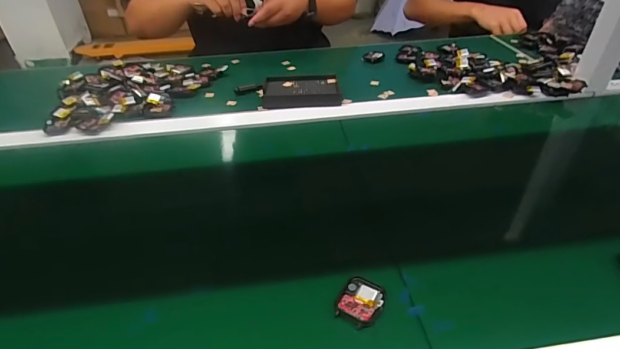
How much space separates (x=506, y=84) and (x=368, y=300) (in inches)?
20.93

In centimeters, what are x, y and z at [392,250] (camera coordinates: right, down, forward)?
(23.6, 21.8, 106.7)

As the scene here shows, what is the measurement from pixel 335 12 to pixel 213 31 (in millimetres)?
332

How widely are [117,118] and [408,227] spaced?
0.782 meters

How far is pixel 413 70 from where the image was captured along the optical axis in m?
0.743

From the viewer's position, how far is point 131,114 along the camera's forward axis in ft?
2.012

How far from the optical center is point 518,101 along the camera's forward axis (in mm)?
659

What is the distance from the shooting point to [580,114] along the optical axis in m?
0.684

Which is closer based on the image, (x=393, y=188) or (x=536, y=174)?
(x=536, y=174)

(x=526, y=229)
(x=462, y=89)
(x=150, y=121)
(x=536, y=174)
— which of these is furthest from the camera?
(x=526, y=229)

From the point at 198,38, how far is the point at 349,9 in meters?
0.423

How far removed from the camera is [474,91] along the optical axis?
670mm

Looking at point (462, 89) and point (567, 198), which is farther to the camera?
point (567, 198)

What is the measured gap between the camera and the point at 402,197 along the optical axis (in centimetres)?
105.5

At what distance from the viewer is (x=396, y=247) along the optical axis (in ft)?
3.492

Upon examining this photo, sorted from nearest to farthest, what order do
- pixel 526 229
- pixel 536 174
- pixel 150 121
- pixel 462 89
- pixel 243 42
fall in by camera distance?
pixel 150 121 → pixel 462 89 → pixel 536 174 → pixel 526 229 → pixel 243 42

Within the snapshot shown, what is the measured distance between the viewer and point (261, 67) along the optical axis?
2.649 ft

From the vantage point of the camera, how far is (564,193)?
0.808 meters

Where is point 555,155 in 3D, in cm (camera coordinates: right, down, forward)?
(49.6, -3.9, 75.5)

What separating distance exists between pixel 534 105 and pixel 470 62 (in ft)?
0.481

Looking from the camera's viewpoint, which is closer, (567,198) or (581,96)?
(581,96)

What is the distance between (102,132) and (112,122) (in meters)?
0.026

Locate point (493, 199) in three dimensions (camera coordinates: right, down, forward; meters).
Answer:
(0.467, 0.064, 0.950)
